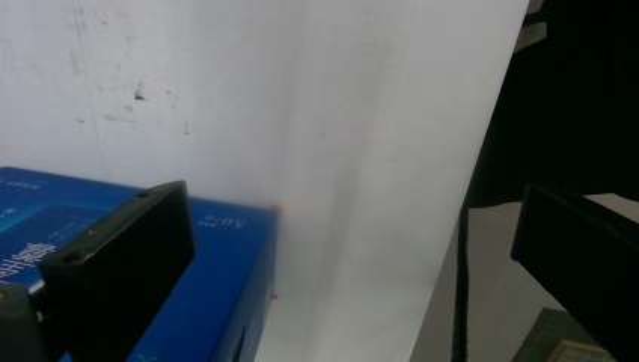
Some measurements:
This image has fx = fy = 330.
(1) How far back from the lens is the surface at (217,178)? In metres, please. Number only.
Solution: 0.267
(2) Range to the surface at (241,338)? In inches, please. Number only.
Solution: 7.8
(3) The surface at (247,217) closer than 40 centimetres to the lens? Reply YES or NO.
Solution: YES
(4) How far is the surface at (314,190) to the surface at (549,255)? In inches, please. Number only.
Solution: 7.5
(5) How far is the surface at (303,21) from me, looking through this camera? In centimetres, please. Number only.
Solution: 21.5
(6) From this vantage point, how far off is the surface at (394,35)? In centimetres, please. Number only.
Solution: 21.3
